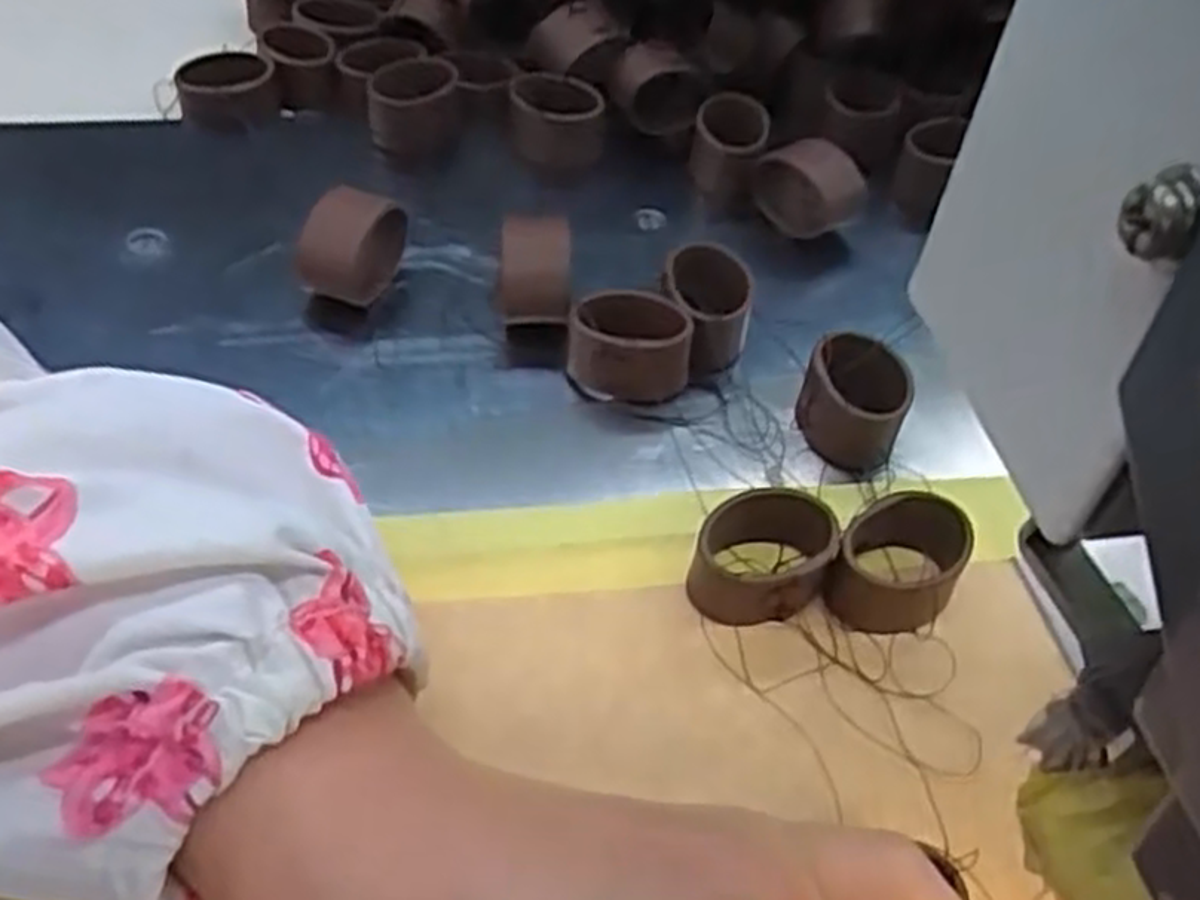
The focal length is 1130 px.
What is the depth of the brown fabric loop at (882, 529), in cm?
25.1
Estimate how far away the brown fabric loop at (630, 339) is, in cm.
29.1
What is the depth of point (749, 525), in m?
0.24
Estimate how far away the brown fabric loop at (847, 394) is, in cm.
28.3
